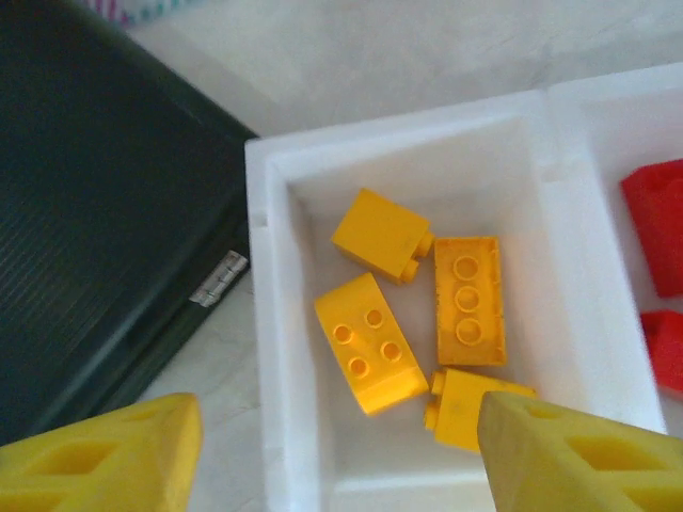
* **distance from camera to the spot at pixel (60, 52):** 213 millimetres
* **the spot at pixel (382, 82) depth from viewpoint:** 257 millimetres
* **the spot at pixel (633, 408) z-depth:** 131 millimetres
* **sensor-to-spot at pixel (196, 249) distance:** 184 millimetres
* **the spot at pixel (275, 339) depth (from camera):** 160 millimetres
